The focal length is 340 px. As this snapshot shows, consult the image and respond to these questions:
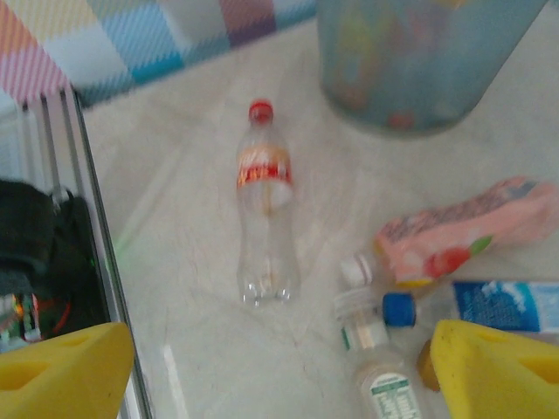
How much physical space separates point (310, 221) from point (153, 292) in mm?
190

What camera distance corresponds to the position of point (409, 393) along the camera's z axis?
10.09 inches

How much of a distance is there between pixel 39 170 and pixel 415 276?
489mm

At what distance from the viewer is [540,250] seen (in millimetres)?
348

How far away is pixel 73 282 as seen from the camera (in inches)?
14.22

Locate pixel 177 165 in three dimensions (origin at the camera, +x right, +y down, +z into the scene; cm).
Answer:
(-12.7, -5.9, 44.5)

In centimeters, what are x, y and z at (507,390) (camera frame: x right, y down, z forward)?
(4.4, 3.4, 6.5)

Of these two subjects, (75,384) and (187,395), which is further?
(187,395)

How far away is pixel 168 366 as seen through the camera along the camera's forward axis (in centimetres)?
33.8

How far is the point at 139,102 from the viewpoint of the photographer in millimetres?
505

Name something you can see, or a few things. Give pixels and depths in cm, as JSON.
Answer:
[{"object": "pink bottle", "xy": [472, 229], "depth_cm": 30.1}, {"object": "red cap", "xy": [261, 112], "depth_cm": 41.8}, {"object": "blue-labelled bottle", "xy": [498, 305], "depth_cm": 27.9}]

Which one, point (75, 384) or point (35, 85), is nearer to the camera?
point (75, 384)

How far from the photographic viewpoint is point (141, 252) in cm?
39.6

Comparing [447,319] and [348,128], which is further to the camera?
[348,128]

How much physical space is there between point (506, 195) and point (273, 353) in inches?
10.48

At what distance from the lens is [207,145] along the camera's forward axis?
1.492 feet

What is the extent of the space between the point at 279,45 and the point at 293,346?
433 millimetres

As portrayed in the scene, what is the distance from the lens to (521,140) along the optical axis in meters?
0.407
